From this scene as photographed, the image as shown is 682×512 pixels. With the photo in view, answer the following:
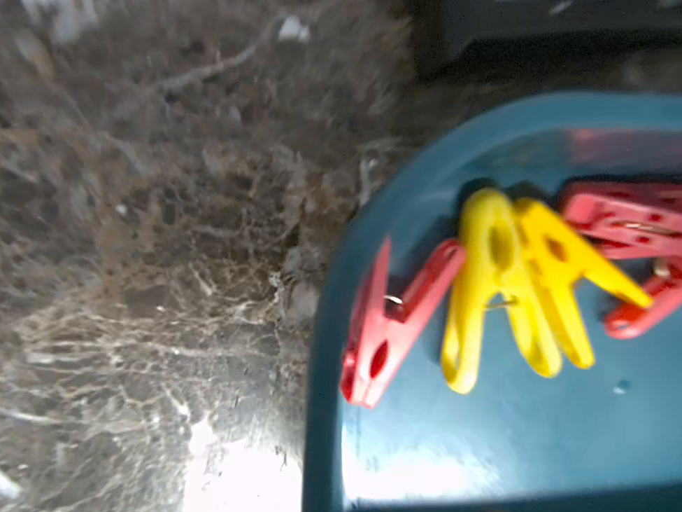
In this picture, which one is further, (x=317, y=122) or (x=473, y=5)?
(x=317, y=122)

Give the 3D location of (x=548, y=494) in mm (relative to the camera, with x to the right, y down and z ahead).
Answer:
(75, 81, 170)

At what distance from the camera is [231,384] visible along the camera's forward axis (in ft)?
0.492

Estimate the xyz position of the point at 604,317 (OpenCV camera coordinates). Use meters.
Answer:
(0.092, 0.020, 0.165)

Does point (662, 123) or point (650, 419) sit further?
point (650, 419)

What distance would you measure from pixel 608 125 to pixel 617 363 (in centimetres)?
11.5

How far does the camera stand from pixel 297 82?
0.464 feet

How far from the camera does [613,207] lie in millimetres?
146

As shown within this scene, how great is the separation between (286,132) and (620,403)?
0.486 ft

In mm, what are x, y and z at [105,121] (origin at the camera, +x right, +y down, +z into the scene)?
(-67, -36, 134)

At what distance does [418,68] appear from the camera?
144mm

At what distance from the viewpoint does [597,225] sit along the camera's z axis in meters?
0.148

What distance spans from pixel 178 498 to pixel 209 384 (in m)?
0.038

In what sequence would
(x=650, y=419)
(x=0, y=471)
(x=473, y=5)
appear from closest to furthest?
(x=473, y=5) < (x=0, y=471) < (x=650, y=419)

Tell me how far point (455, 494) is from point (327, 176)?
112 mm

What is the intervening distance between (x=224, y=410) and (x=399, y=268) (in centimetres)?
7.0

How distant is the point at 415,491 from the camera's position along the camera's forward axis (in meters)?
0.161

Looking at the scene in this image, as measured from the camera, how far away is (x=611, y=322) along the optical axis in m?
0.163

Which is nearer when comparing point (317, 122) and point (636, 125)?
point (636, 125)

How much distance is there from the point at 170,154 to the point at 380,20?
0.239 ft

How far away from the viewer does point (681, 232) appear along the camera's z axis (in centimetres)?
14.9

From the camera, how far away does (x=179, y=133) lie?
5.42 inches

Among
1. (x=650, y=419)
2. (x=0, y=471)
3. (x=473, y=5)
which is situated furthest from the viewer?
(x=650, y=419)
